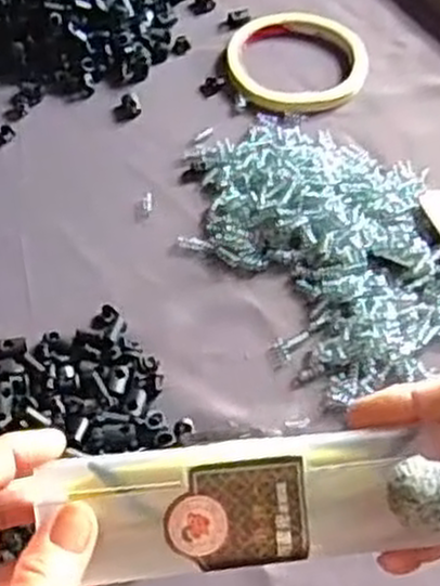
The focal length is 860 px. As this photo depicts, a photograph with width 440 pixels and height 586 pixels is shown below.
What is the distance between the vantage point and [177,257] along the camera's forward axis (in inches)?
18.68

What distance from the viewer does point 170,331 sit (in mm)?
446

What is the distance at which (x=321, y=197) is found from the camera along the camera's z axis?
49.3 cm

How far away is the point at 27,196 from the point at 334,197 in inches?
6.93

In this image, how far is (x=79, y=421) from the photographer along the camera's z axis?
0.393m

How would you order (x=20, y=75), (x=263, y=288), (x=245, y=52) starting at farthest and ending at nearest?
(x=245, y=52), (x=20, y=75), (x=263, y=288)

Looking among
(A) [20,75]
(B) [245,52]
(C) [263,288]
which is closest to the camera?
(C) [263,288]

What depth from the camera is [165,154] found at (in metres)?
0.520

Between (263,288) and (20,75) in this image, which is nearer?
(263,288)

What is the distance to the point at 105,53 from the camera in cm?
54.9

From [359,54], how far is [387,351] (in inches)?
9.53

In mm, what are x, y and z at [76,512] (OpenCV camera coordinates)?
(-49, 74, 289)

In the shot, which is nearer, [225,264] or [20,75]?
[225,264]

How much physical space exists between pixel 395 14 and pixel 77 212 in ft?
0.978

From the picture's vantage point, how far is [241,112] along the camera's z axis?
1.803ft

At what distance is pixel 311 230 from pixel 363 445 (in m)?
0.178

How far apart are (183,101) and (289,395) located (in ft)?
0.711

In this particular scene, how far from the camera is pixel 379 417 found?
33.1 cm

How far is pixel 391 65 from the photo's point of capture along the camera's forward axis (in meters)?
0.606

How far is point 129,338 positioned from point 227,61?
228 mm

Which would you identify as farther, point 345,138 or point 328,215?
point 345,138

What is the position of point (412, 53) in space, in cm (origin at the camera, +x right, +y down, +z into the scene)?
(13.4, -16.9, 61.3)

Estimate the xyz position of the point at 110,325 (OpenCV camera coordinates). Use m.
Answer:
(-0.057, 0.016, 0.436)
